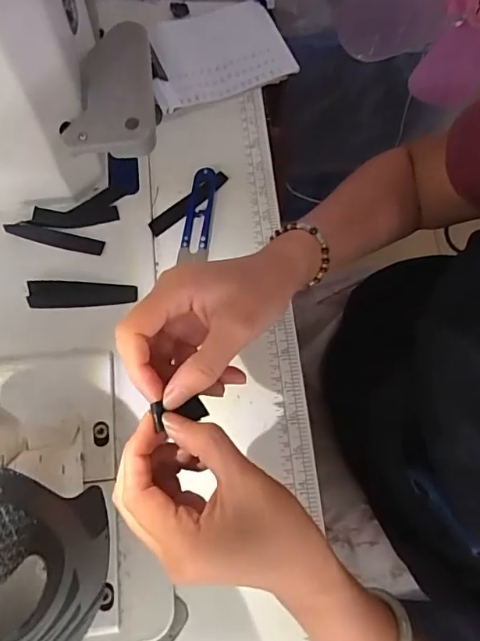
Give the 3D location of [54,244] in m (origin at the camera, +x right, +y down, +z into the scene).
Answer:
(-0.165, -0.067, 0.425)

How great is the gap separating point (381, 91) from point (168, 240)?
1.642ft

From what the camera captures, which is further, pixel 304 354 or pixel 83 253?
pixel 304 354

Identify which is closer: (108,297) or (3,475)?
(3,475)

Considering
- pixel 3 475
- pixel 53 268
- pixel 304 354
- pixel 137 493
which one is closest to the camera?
pixel 3 475

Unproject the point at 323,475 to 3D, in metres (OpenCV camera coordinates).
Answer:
(0.092, 0.170, 0.545)

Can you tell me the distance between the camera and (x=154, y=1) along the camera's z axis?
19.55 inches

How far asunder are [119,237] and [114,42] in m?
0.158

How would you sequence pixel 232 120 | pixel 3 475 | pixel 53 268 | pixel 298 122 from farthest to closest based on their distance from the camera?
1. pixel 298 122
2. pixel 232 120
3. pixel 53 268
4. pixel 3 475

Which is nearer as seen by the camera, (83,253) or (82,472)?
(82,472)

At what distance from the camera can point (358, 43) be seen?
0.465 meters

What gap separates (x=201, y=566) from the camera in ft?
0.758

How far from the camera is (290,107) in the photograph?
2.379ft

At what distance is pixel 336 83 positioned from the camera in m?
0.705

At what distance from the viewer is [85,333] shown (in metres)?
0.413

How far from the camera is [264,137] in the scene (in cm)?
45.4

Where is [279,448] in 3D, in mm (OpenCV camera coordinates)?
(31, 100, 384)

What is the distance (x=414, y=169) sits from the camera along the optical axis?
39.6cm

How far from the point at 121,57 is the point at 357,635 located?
1.396 feet

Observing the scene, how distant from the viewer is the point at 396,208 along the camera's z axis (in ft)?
1.281

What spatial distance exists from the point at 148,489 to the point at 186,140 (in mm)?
387

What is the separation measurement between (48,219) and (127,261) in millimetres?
83

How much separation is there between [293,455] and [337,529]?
0.201 meters
